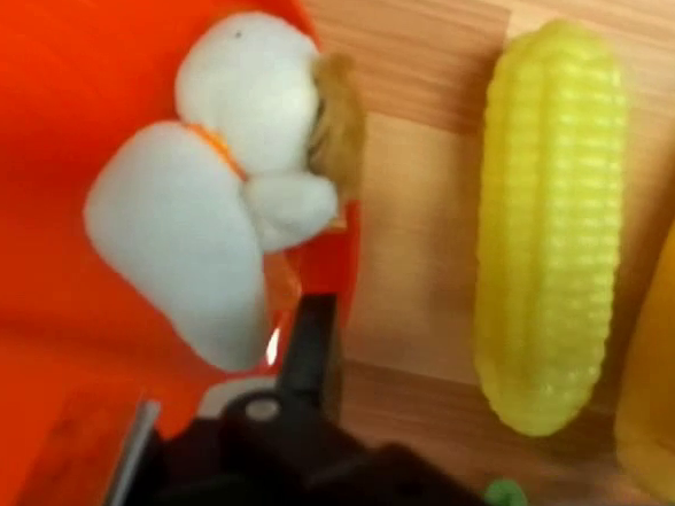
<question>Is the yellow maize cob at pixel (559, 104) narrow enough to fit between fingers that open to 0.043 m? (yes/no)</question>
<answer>Yes.</answer>
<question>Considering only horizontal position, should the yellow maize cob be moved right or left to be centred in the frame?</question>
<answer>left</answer>
